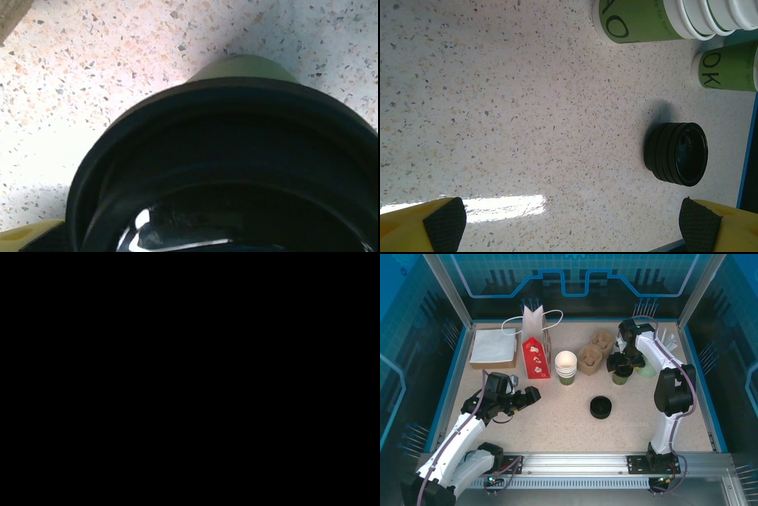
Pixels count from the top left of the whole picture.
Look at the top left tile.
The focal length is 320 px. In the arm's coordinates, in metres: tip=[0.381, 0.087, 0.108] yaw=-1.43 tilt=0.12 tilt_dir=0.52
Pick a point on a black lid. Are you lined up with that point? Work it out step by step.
Black lid: pixel (241, 186)
Where the gripper would land: (230, 235)
Error right in the picture: about 0.003 m
Error up in the picture: about 0.030 m
Picture right, in the arm's axes = (cos(yaw), sin(yaw)) = (cos(-1.43), sin(-1.43)) = (0.140, -0.990)
Picture up, in the arm's axes = (-sin(yaw), cos(yaw)) = (0.990, 0.140)
Move = error right * picture right + error up * picture up = 0.003 * (0.140, -0.990) + 0.030 * (0.990, 0.140) = (0.030, 0.001) m
Target = tip + move = (0.381, 0.087) + (0.030, 0.001) = (0.411, 0.088) m
Length of the move = sqrt(0.030^2 + 0.001^2) = 0.030 m
Lined up (within 0.02 m)? 0.030 >= 0.02, so no
